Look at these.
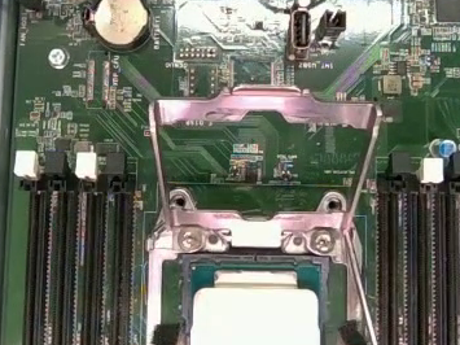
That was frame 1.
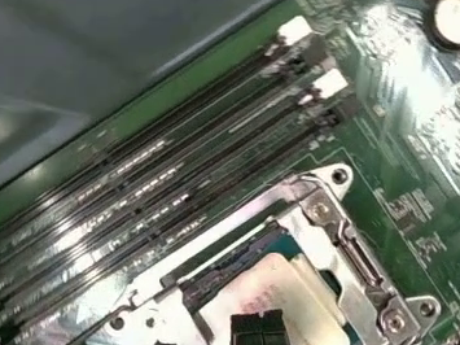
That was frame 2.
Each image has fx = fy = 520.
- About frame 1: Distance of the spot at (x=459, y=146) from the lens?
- 18.7 cm.
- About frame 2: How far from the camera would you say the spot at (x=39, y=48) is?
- 9.8 cm or so.
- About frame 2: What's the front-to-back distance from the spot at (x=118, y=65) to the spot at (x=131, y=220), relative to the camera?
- Just about 4.3 cm.
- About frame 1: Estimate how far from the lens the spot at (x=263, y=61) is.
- Roughly 18.8 cm from the viewpoint.
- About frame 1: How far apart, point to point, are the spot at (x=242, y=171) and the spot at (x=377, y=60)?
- My estimate is 6.5 cm.
